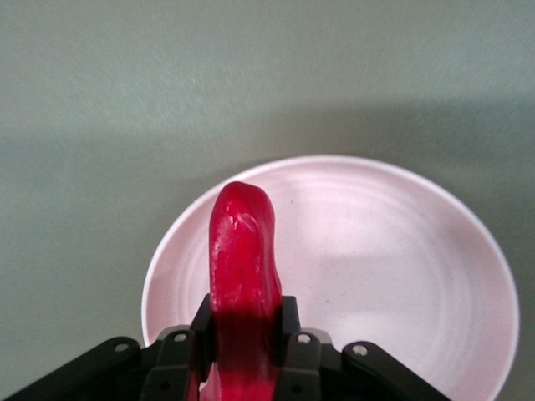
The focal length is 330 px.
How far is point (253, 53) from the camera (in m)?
0.16
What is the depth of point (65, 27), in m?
0.17
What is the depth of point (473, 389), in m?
0.18
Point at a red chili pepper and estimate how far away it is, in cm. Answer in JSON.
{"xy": [246, 296], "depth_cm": 12.3}
